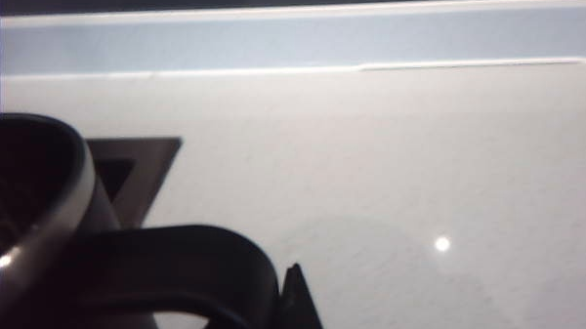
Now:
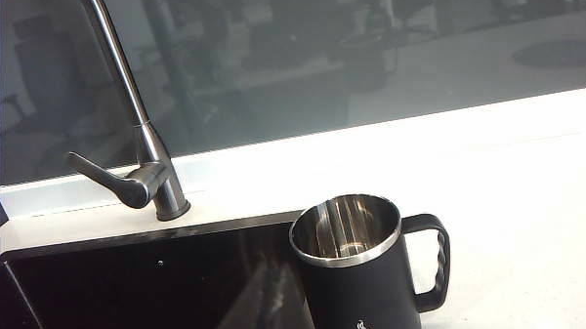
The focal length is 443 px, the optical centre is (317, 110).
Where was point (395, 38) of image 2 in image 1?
out of view
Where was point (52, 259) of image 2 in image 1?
out of view
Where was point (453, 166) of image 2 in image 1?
[378, 94]
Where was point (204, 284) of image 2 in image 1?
out of view
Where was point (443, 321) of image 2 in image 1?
out of view
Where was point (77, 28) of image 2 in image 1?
out of view
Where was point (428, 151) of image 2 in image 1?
[345, 66]
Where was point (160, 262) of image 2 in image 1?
out of view
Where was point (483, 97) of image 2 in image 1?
out of view
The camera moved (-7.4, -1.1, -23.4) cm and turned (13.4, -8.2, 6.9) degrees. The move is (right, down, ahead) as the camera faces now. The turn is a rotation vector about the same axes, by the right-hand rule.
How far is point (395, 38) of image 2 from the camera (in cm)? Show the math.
In image 1: out of view, so can't triangulate
Estimated depth: about 61.1 cm
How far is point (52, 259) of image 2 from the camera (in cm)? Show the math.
In image 1: out of view, so can't triangulate
Estimated depth: about 58.9 cm
